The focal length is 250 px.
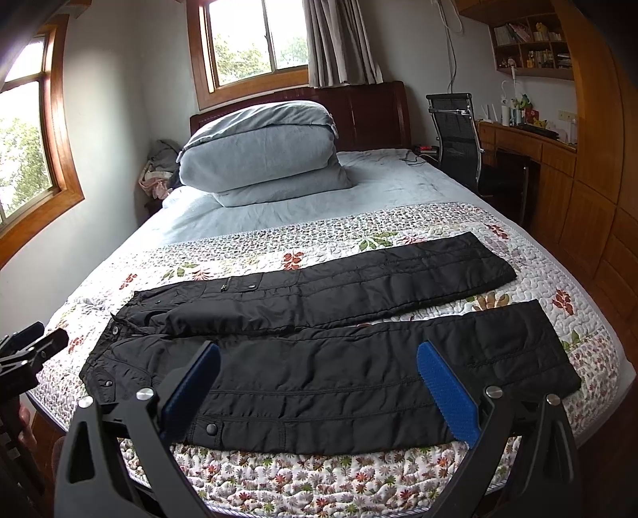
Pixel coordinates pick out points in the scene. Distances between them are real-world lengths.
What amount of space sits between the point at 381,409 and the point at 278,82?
2153 millimetres

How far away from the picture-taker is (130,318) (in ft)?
1.482

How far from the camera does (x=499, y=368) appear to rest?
0.256m

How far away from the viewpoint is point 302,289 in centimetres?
50.3

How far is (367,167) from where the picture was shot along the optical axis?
4.133 feet

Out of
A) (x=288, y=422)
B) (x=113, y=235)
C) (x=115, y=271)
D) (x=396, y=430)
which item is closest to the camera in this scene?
(x=396, y=430)

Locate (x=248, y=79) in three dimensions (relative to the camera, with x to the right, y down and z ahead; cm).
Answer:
(-59.0, -161.0, 151.9)

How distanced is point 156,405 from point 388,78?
2.205 metres

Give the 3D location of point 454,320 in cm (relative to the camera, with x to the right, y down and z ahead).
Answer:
(22.1, 8.0, 35.1)

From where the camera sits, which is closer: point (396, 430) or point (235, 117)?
point (396, 430)

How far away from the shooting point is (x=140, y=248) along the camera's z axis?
2.877 ft

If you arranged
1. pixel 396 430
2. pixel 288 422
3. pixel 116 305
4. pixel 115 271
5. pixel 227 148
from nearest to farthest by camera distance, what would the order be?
1. pixel 396 430
2. pixel 288 422
3. pixel 116 305
4. pixel 115 271
5. pixel 227 148

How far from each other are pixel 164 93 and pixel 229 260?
2.089 metres

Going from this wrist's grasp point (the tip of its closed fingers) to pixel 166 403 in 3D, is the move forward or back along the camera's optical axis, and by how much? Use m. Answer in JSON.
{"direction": "back", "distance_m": 0.062}

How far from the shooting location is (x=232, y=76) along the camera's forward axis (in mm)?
1536

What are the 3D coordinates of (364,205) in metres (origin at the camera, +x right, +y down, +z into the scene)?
(0.163, -0.240, 0.853)

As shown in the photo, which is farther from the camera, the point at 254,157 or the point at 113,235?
the point at 113,235

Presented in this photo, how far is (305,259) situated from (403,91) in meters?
1.764

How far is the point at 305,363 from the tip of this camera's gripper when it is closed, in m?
0.241

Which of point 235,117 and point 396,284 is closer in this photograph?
point 396,284

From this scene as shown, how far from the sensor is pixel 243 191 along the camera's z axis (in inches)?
40.08

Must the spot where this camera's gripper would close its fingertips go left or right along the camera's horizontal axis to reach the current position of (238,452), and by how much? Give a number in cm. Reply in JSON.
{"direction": "left", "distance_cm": 10.8}

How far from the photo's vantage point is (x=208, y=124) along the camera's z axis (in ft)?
3.085

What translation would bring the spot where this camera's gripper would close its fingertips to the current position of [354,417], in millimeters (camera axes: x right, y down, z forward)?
(44, 147, 139)

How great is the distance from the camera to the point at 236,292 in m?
0.535

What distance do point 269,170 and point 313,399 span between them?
2.931 ft

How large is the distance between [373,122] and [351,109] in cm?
19.6
